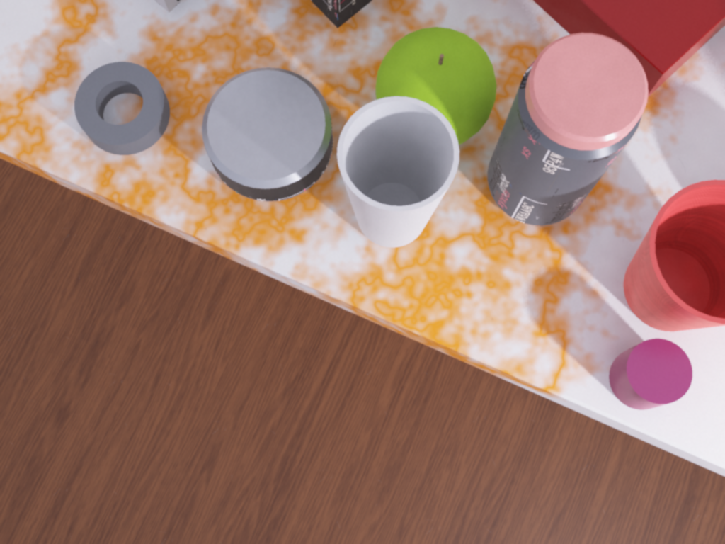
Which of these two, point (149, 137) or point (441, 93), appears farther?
point (149, 137)

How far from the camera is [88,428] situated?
1.216 metres

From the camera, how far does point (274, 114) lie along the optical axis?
58.2cm

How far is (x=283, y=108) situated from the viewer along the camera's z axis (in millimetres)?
583

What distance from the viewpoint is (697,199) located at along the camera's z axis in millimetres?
523

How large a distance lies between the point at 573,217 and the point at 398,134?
0.475 feet

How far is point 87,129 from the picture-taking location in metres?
0.597

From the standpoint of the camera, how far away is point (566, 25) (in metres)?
0.630

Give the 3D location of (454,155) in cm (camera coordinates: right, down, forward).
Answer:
(5.1, -6.4, 49.4)

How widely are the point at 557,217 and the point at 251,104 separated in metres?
0.213

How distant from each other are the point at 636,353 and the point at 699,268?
92mm

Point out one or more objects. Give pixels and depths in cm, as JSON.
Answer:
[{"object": "can", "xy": [268, 134], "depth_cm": 57.9}, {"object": "cup", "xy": [396, 166], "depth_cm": 58.0}]

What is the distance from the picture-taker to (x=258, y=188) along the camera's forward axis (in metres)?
0.575

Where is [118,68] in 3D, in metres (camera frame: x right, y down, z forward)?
(-0.166, -0.139, 0.607)

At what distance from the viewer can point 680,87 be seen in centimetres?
62.5

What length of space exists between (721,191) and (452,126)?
0.536 ft

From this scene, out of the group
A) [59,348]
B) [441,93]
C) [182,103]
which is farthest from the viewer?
[59,348]
